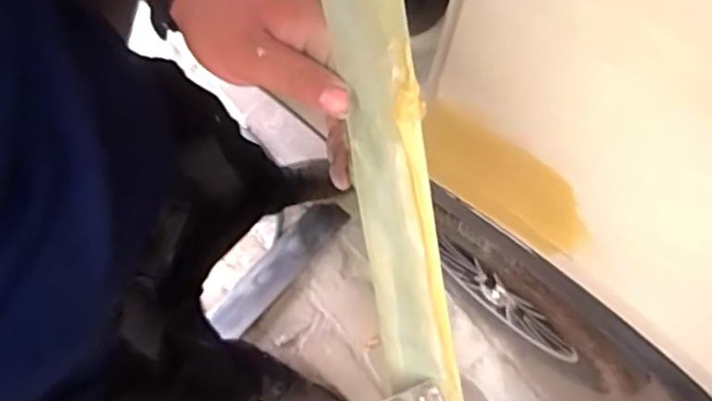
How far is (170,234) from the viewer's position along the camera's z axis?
47.9cm

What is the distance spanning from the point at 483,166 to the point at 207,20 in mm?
349

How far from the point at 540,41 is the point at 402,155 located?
0.213 metres

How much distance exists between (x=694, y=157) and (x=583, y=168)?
0.314 ft

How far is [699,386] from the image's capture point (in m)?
0.695

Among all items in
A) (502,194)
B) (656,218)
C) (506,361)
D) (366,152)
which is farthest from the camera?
(506,361)

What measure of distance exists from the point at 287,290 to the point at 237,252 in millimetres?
152

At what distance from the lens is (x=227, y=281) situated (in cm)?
147.2

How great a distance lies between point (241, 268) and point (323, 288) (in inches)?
7.77

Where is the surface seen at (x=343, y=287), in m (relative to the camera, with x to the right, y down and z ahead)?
(-0.028, 0.197, 1.449)

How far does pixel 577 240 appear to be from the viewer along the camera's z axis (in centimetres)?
61.7

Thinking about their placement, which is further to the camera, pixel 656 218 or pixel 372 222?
pixel 656 218

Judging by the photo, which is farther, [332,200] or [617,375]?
[332,200]

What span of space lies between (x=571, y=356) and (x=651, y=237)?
0.588 meters

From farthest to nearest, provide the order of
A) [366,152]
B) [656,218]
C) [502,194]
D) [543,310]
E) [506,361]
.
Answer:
[506,361], [543,310], [502,194], [656,218], [366,152]

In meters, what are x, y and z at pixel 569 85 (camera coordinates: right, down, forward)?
(0.174, -0.094, 0.501)

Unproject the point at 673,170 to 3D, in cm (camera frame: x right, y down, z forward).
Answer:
(25.7, -2.4, 49.6)

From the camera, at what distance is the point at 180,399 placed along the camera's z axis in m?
0.762

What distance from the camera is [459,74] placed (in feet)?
1.837

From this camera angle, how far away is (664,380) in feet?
2.419

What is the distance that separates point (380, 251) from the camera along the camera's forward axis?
389 mm

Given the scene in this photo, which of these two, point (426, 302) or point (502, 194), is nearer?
point (426, 302)

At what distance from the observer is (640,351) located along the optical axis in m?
0.710
